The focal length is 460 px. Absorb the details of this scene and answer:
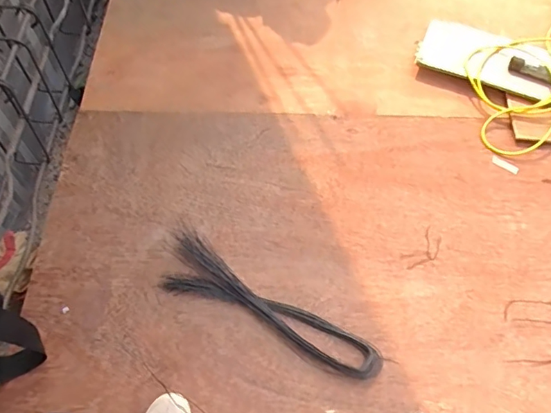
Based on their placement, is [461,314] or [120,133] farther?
[120,133]

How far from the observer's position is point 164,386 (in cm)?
80.8

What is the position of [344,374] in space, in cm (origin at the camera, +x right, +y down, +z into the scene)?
(12.2, 29.8, 82.0)

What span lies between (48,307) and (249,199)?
46.2 cm

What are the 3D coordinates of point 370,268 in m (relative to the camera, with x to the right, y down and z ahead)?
(0.188, 0.123, 0.919)

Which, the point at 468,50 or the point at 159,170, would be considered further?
the point at 468,50

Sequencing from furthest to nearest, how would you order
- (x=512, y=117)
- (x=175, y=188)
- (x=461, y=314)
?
(x=512, y=117), (x=175, y=188), (x=461, y=314)

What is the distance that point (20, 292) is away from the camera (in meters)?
0.972

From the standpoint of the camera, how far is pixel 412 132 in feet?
3.658

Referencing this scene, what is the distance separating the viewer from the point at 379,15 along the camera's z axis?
135.5 cm

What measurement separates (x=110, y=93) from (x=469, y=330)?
1.016 metres

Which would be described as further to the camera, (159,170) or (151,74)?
(151,74)

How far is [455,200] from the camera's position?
3.326ft

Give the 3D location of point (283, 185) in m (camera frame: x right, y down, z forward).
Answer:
(0.018, -0.047, 1.024)

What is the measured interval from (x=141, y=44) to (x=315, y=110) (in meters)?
0.541

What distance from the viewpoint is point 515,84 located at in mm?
1163

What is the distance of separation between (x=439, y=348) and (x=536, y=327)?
0.193 metres

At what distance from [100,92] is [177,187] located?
39.2 cm

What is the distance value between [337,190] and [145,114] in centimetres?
53.1

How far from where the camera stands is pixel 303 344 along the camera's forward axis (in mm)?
840

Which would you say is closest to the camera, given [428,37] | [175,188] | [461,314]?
[461,314]

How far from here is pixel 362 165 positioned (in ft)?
3.462

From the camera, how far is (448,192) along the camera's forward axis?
3.363 feet
